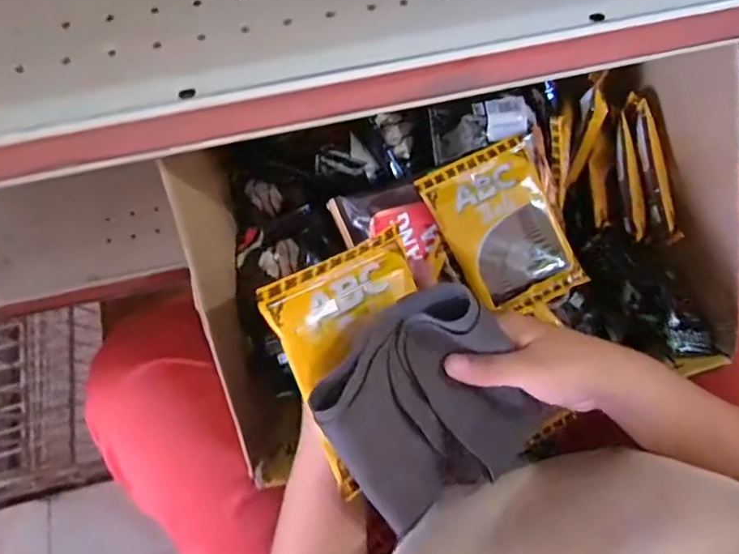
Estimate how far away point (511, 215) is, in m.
0.420
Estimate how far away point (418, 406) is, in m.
0.291
